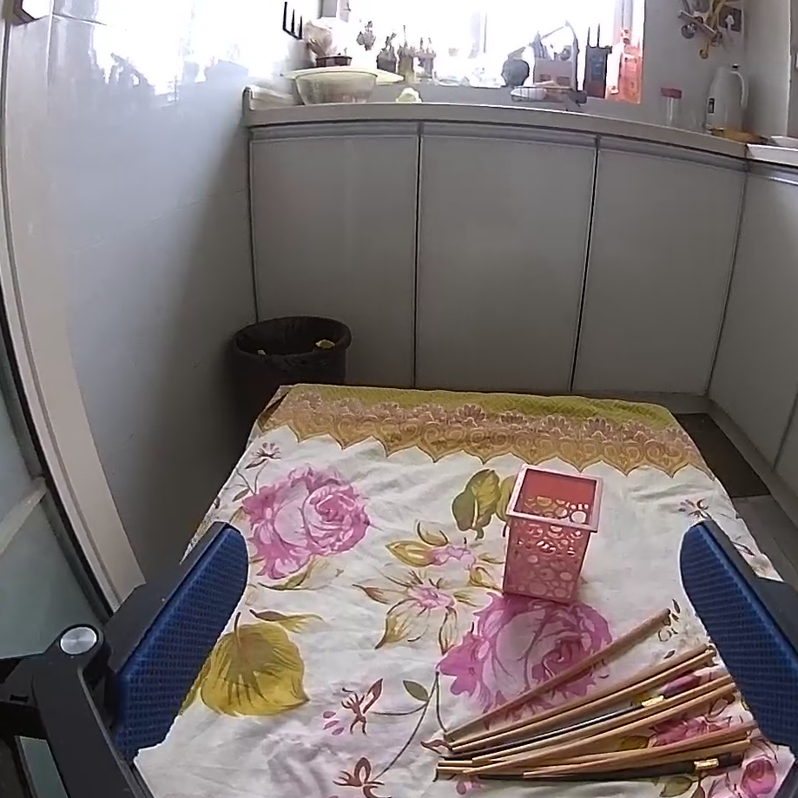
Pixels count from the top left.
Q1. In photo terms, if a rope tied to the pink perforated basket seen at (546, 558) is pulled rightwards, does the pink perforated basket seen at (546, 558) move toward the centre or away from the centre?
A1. away from the centre

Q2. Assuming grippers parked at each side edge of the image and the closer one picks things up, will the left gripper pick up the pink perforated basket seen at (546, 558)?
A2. no

